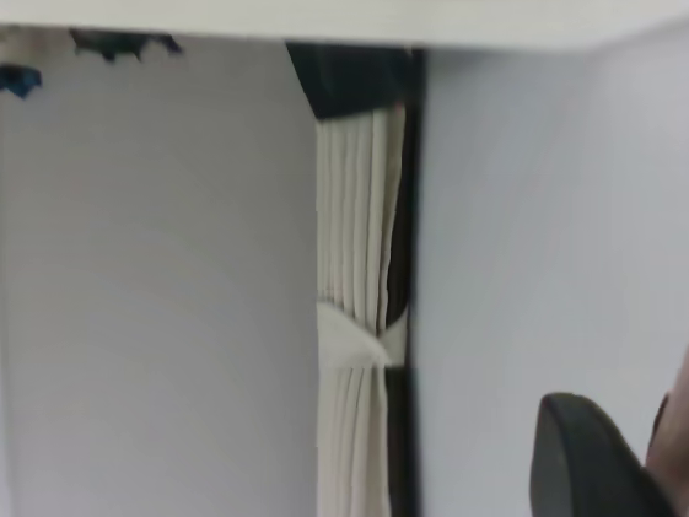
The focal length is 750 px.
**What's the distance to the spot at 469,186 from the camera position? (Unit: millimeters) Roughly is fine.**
1043

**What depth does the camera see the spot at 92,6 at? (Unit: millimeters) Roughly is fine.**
543

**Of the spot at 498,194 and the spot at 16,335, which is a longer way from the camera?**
spot at 16,335

